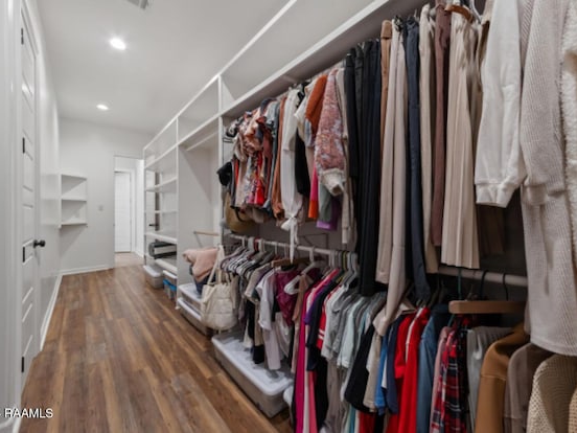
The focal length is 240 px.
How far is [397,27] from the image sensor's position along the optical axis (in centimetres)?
81

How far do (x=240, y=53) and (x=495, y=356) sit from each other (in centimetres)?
216

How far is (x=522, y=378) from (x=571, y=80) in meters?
0.68

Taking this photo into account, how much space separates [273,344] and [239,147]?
128 cm

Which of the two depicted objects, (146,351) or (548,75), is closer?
(548,75)

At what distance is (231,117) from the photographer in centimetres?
210

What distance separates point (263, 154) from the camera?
1.46 metres

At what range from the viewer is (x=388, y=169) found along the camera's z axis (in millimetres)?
801

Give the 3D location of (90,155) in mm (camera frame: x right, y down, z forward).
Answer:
(-3678, -1144, 4650)

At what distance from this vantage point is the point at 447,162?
0.68m

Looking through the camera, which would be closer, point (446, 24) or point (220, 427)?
point (446, 24)

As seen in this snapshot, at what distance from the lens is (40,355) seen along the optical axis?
6.61ft

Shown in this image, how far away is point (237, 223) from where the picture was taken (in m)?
1.93

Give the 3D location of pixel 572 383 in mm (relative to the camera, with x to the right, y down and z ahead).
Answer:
(659, 386, 535)

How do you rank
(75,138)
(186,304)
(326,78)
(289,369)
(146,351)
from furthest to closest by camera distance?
(75,138), (186,304), (146,351), (289,369), (326,78)

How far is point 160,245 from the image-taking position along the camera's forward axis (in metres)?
3.90

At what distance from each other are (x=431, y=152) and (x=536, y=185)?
0.29 metres

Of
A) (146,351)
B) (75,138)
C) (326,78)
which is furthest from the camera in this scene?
(75,138)

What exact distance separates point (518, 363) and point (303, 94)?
125 cm

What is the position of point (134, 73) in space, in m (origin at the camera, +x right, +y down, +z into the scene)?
(-1.86, -1.74, 3.01)

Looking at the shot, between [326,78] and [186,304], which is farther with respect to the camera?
[186,304]

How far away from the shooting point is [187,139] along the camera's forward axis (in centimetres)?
275

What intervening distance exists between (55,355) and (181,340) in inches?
36.4
